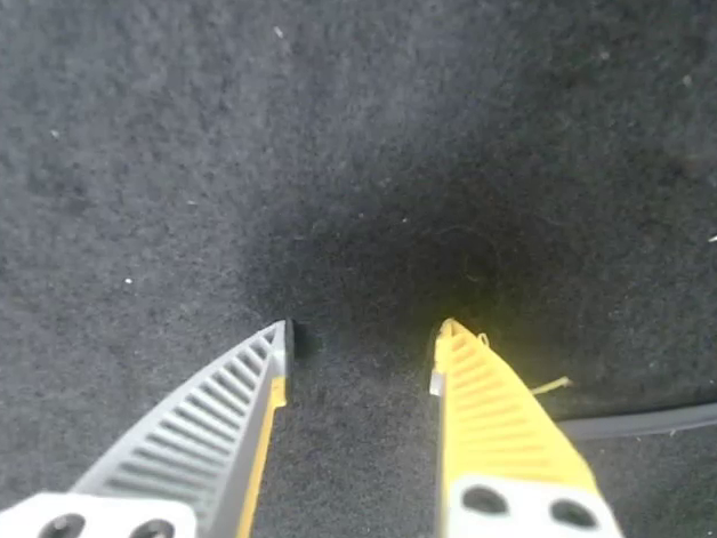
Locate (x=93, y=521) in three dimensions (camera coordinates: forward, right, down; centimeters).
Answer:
(7.3, -3.8, 3.6)

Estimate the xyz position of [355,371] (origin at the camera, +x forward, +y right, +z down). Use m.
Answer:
(0.163, -0.001, 0.032)

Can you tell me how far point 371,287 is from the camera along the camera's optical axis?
0.15m

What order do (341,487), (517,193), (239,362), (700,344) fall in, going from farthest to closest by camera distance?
1. (341,487)
2. (700,344)
3. (517,193)
4. (239,362)

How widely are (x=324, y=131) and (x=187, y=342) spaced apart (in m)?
0.08

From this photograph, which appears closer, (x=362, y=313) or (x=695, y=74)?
(x=695, y=74)

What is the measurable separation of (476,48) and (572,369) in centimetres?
9.9

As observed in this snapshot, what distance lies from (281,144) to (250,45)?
0.078 ft

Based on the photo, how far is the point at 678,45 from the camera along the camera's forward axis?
12.0cm

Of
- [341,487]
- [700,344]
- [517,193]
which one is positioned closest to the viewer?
[517,193]

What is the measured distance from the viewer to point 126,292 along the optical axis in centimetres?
15.2

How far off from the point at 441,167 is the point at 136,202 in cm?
8.2

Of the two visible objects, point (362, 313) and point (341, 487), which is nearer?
point (362, 313)

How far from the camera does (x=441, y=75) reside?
12.3 centimetres

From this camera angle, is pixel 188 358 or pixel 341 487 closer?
pixel 188 358

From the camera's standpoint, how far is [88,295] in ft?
0.50

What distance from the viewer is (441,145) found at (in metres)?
0.13

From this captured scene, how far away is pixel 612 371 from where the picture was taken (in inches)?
6.36

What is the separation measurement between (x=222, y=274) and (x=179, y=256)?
0.50 inches

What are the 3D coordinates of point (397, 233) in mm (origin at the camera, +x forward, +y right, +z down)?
(142, 11, -10)

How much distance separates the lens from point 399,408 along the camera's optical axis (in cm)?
17.0

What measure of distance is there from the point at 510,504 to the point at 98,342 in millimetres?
133

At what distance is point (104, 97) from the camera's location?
12.7 cm
